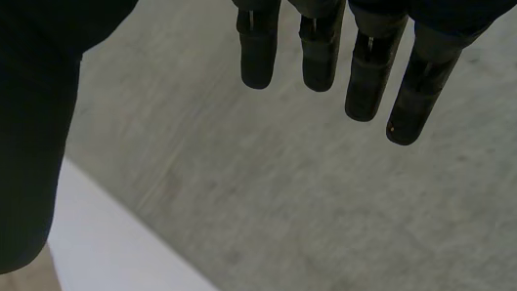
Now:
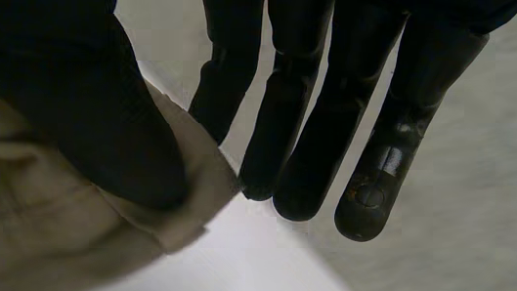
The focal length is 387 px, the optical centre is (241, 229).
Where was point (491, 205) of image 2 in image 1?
[409, 288]
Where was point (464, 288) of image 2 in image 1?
out of view
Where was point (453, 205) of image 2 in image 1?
out of view
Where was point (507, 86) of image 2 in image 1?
[399, 199]
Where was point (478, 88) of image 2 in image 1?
[379, 202]
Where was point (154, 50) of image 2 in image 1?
[131, 193]
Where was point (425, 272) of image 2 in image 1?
out of view
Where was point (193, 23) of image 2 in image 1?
[160, 171]
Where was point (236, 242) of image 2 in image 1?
out of view
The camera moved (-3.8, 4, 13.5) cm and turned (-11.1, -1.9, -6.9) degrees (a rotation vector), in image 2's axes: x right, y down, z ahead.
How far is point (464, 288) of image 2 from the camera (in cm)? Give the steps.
Match in image 1: out of view, so can't triangulate
Estimated depth: about 55.5 cm
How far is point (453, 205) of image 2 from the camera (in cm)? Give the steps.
Match in image 1: out of view, so can't triangulate
Estimated depth: about 53.0 cm
